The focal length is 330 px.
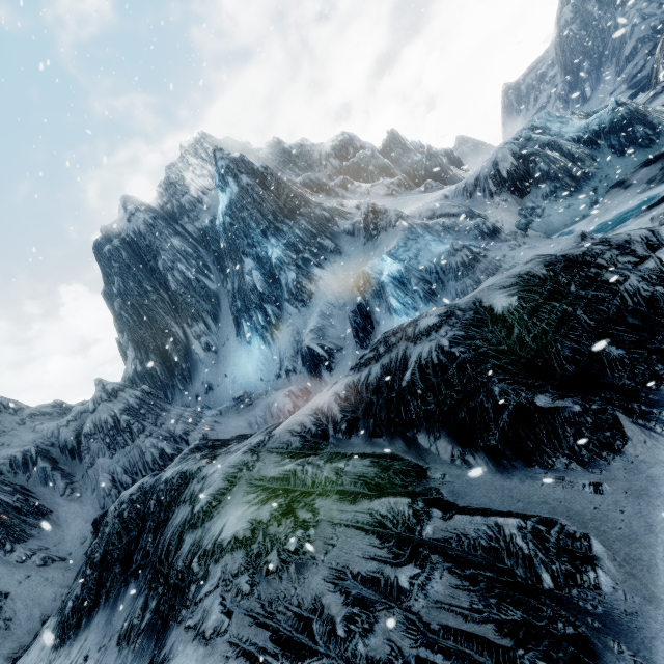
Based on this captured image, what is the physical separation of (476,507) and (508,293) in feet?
11.9

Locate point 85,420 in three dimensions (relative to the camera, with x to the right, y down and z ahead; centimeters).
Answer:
(-1259, 453, 1697)

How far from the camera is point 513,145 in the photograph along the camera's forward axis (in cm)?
1884

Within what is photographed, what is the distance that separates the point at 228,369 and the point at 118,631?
2003cm

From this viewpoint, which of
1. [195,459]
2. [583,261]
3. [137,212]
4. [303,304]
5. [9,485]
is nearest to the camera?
[583,261]

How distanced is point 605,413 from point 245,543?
4969mm

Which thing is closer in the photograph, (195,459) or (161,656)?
(161,656)

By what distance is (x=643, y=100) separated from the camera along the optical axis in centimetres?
3128

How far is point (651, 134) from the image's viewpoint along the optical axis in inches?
610

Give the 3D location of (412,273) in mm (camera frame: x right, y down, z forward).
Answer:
(3485, -2541, 14391)

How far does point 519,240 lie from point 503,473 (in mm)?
13673

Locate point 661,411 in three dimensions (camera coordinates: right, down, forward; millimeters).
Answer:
(3825, 922, 3855)

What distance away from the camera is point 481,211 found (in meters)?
18.6

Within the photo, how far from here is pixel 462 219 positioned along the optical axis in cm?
1817

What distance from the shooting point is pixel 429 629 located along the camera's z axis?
9.67 feet

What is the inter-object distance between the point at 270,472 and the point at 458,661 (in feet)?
13.0

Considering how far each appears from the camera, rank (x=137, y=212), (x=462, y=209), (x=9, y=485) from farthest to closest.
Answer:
(x=137, y=212)
(x=462, y=209)
(x=9, y=485)

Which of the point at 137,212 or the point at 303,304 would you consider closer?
the point at 303,304

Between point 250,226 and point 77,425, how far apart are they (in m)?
16.3

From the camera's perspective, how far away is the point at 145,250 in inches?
1270

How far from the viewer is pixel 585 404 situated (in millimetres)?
4215

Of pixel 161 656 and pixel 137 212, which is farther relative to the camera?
pixel 137 212

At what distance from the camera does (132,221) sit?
3391 cm
